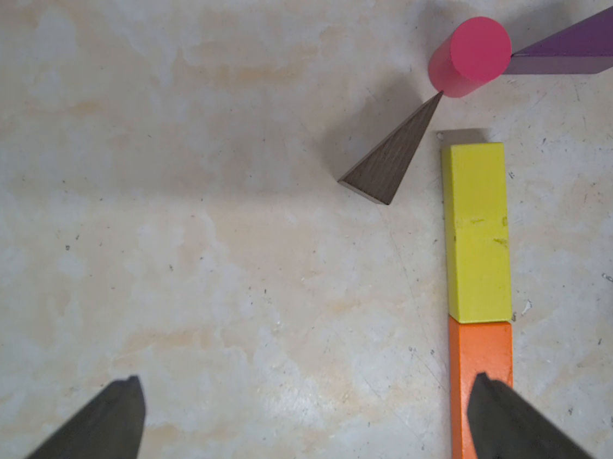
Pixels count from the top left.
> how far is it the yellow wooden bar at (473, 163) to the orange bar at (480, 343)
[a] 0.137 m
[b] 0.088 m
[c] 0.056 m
[b] 0.088 m
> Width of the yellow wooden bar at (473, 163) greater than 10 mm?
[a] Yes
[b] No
[a] Yes
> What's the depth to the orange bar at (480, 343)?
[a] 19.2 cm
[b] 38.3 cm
[a] 19.2 cm
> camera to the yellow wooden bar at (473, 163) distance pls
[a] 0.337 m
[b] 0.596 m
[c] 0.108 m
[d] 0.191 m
[d] 0.191 m
